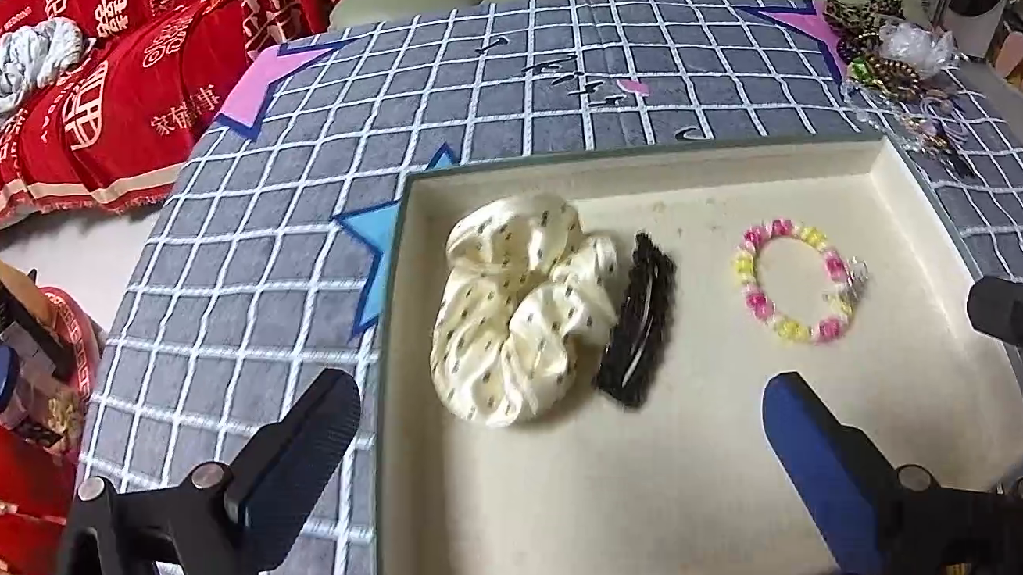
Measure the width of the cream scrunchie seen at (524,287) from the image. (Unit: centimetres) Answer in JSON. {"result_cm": 7.3}
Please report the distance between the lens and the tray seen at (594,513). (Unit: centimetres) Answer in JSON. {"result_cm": 16.6}
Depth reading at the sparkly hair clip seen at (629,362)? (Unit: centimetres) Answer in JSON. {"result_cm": 19.3}
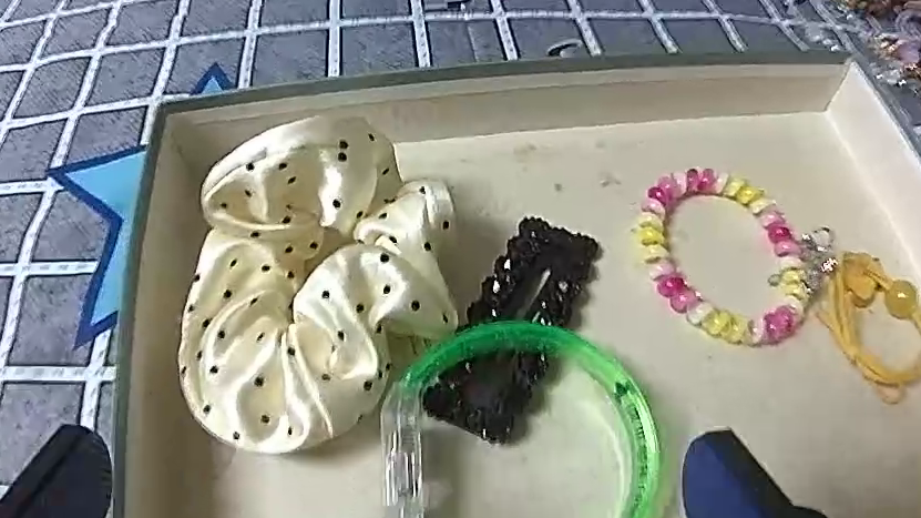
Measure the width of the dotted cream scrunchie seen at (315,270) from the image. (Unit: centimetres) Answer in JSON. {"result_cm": 7.4}
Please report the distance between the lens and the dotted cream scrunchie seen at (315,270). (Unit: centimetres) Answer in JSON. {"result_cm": 20.2}
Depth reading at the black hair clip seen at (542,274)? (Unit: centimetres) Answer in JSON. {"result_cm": 21.3}
